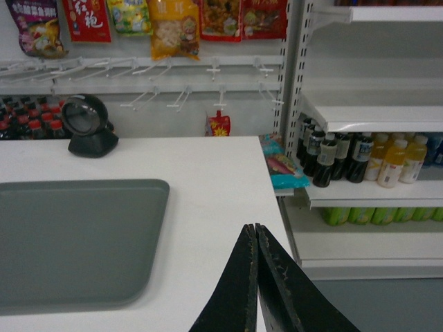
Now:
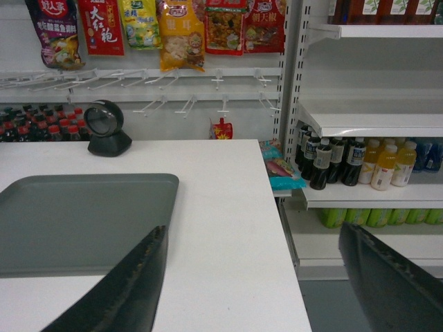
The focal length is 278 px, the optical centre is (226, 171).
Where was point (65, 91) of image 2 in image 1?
[48, 82]
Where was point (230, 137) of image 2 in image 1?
[228, 131]
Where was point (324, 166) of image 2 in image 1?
[329, 162]
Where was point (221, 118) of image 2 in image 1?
[218, 111]
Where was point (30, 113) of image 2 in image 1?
[10, 107]
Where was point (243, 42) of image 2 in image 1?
[242, 27]
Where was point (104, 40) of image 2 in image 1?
[88, 25]
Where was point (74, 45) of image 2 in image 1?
[55, 30]
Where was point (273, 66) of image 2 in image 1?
[273, 53]
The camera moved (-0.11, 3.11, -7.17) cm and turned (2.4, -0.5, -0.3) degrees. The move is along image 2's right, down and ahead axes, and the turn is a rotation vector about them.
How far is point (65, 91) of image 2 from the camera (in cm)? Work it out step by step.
In image 1: (48, 82)
Lens distortion: small
Without the rotation = (48, 82) rotated by (-2.4, 0.5, 0.3) degrees = (54, 94)
Parallax in x = 54 - 65 = -11 px
Pixels from centre = 54 - 226 = -172 px
Depth = (focal length * move right - pixels from centre * move ahead) / parallax = (278 * (-0.11) - (-172) * (-7.17)) / (-11) = (-30.58 - 1233.24) / (-11) = -1263.82 / (-11) = 114.9 cm
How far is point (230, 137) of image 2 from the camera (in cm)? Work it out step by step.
In image 1: (228, 131)
Lens distortion: small
Without the rotation = (228, 131) rotated by (-2.4, 0.5, 0.3) degrees = (231, 143)
Parallax in y = 143 - 137 = 6 px, too small to triangulate
Estimated depth ~ 120.6 cm
